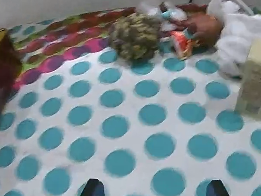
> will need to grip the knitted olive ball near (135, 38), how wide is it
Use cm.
5.1 centimetres.
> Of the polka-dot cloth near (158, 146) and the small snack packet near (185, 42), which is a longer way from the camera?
The small snack packet.
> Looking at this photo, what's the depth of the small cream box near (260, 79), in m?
0.161 metres.
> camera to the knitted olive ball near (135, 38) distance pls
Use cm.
22.2 centimetres.
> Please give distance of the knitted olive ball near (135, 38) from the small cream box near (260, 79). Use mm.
124 millimetres.
